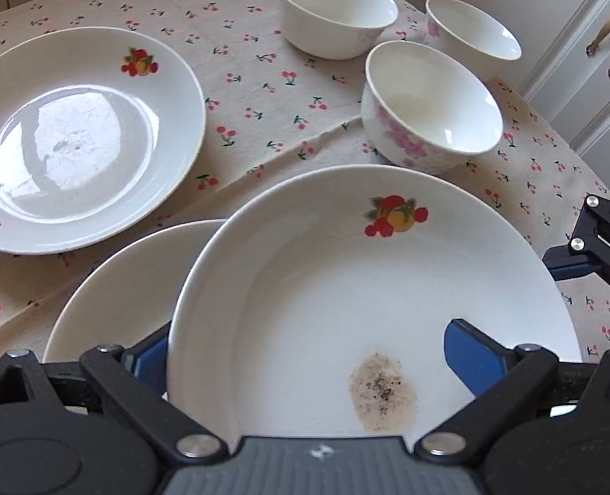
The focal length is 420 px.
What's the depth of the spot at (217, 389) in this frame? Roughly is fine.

Seen from the camera, the spot at (217, 389) lies at a depth of 13 cm.

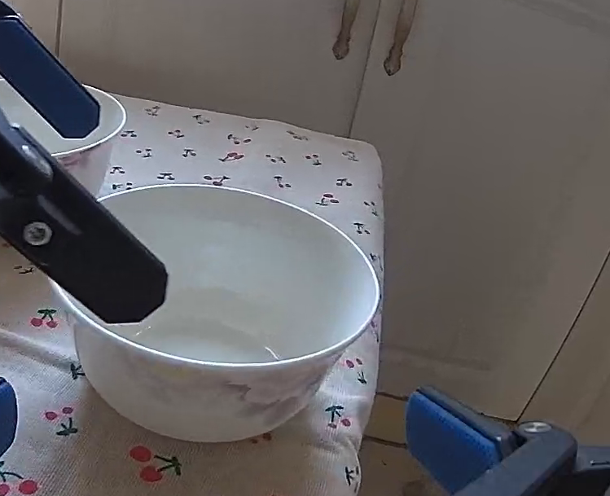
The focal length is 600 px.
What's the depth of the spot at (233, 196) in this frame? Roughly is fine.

Seen from the camera, the spot at (233, 196) lies at a depth of 24 cm.

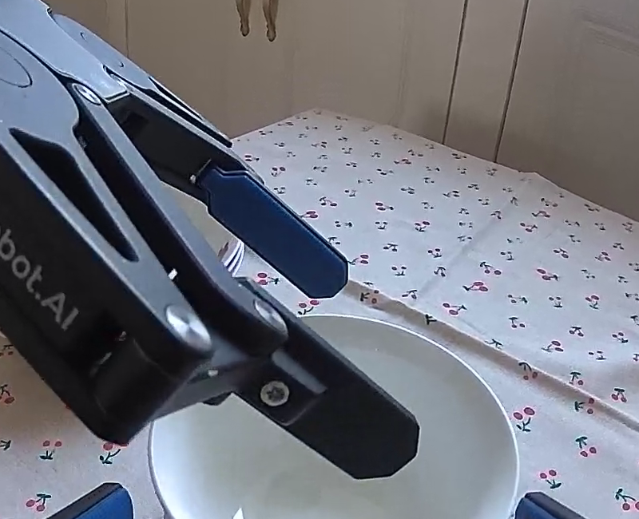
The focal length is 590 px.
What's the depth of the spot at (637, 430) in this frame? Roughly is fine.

Seen from the camera, the spot at (637, 430) lies at a depth of 29 cm.

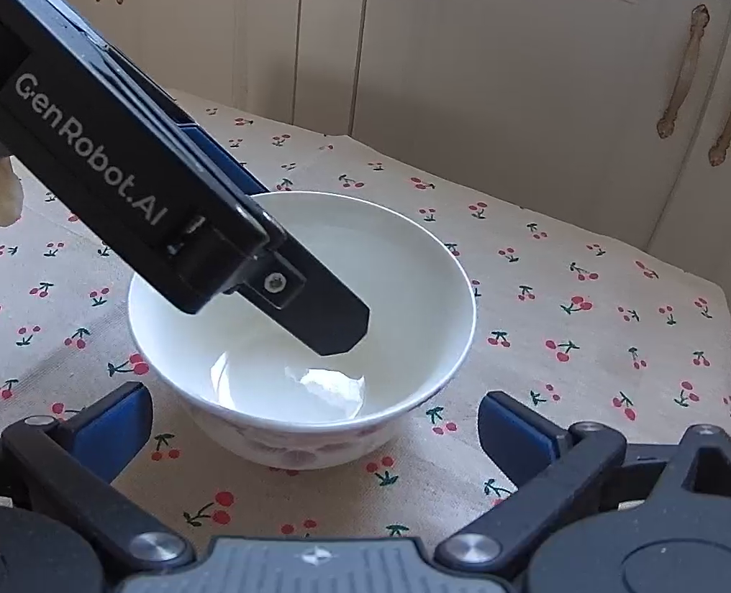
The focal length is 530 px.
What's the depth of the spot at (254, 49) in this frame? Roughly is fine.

Seen from the camera, the spot at (254, 49) lies at a depth of 63 cm.

